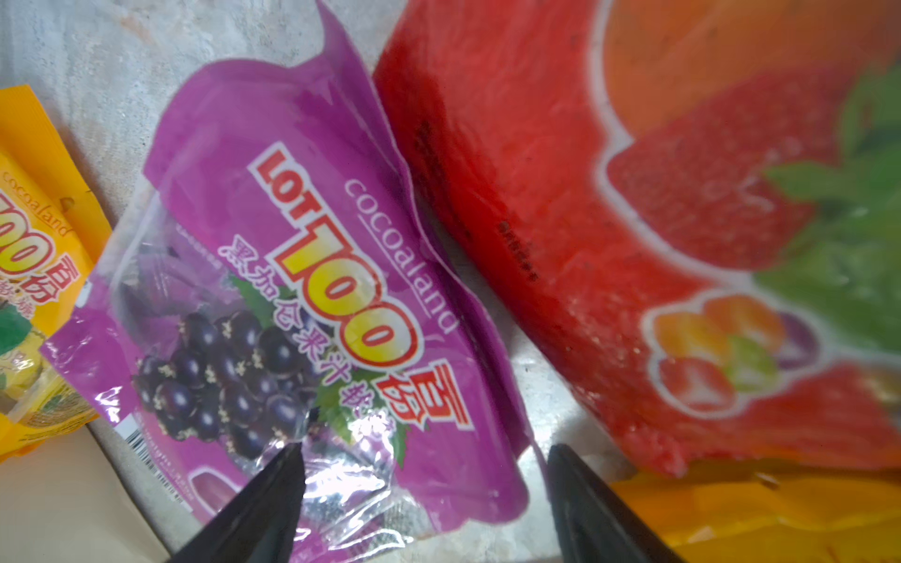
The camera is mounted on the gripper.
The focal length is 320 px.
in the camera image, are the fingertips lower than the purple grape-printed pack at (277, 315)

yes

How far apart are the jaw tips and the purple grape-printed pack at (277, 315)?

6.2 cm

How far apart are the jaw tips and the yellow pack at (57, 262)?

22.7 cm

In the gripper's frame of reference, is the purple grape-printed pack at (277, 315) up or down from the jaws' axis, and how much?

up 3.9 cm

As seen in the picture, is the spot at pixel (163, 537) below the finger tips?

yes

